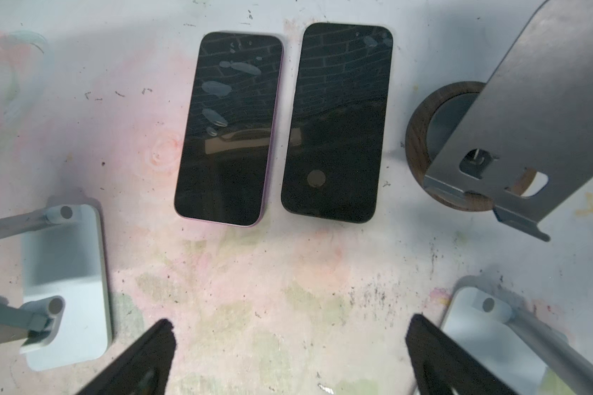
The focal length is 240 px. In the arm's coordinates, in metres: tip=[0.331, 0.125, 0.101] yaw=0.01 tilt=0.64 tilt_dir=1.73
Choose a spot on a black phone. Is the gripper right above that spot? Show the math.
Black phone: pixel (339, 124)
Going straight down, the gripper lands at: (297, 282)
Offset right in the picture ~ 0.035 m
Offset up in the picture ~ 0.113 m
Picture right, in the arm's axes = (cos(yaw), sin(yaw)) = (cos(0.01), sin(0.01)) = (1.000, 0.010)
Picture up, in the arm's axes = (-sin(yaw), cos(yaw)) = (-0.010, 1.000)
Move = offset right * picture right + offset up * picture up = 0.035 * (1.000, 0.010) + 0.113 * (-0.010, 1.000) = (0.034, 0.113) m
Target = tip + move = (0.331, 0.125) + (0.034, 0.113) = (0.365, 0.238) m
Distance to move = sqrt(0.034**2 + 0.113**2) = 0.118 m
Lined up (within 0.02 m)? 0.118 >= 0.02, so no
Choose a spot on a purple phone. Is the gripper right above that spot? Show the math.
Purple phone: pixel (232, 128)
Going straight down, the gripper lands at: (297, 282)
Offset right in the picture ~ -0.049 m
Offset up in the picture ~ 0.112 m
Picture right, in the arm's axes = (cos(yaw), sin(yaw)) = (cos(0.01), sin(0.01)) = (1.000, 0.010)
Picture up, in the arm's axes = (-sin(yaw), cos(yaw)) = (-0.010, 1.000)
Move = offset right * picture right + offset up * picture up = -0.049 * (1.000, 0.010) + 0.112 * (-0.010, 1.000) = (-0.050, 0.112) m
Target = tip + move = (0.331, 0.125) + (-0.050, 0.112) = (0.281, 0.237) m
Distance to move = sqrt((-0.050)**2 + 0.112**2) = 0.123 m
Lined up (within 0.02 m)? 0.123 >= 0.02, so no
